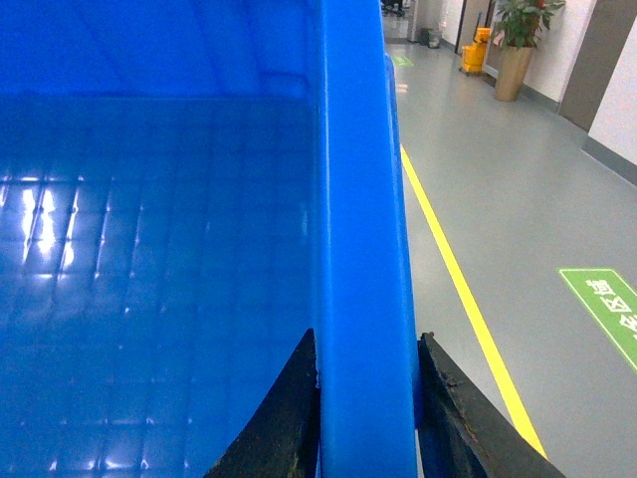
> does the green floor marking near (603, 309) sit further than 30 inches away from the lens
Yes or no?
Yes
